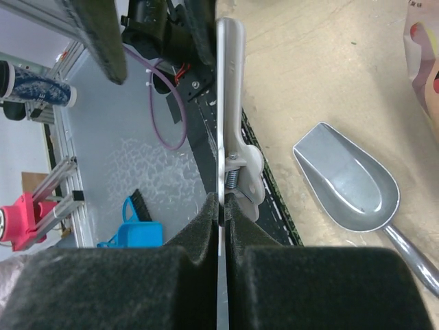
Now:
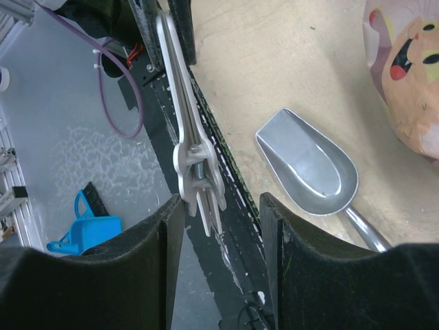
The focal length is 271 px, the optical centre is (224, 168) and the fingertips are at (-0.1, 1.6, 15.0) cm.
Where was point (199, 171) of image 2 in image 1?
[233, 179]
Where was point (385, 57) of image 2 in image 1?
[428, 70]
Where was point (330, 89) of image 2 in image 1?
[371, 103]
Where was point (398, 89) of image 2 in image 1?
out of view
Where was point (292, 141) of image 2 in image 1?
[330, 155]
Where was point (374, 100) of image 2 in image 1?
[418, 114]
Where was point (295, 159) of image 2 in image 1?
[333, 173]
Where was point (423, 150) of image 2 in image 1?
out of view
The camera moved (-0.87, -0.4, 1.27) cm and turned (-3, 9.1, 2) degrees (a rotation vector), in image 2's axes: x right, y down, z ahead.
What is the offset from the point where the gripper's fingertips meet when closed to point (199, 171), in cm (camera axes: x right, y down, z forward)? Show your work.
Same point in image 1: (233, 179)
Lens distortion: small
Without the rotation = (233, 179) rotated by (3, -9.1, -2) degrees = (190, 165)
Disparity in x = 190 - 199 = -9 px, too small to triangulate
Estimated depth ≈ 14.5 cm
Right of the camera = (x - centre x) · depth / focal length = (199 - 224) · 14.5 / 271 = -1.3 cm
Down from the camera = (y - centre y) · depth / focal length = (171 - 168) · 14.5 / 271 = 0.2 cm
From the fingertips = (right, down, depth) - fingertips = (-1.3, 0.2, 14.5) - (-0.1, 1.6, 15.0) = (-1.2, -1.4, -0.5) cm
Between the fingers? maybe
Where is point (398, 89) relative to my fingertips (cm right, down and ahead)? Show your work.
Same point in image 1: out of view, so can't triangulate
Estimated depth ≈ 23.3 cm
Right of the camera ≈ 15.3 cm
Down from the camera ≈ -6.9 cm
From the fingertips = (right, down, depth) - fingertips = (15.3, -6.9, 23.3) - (-0.1, 1.6, 15.0) = (15.4, -8.5, 8.3) cm
Between the fingers? no
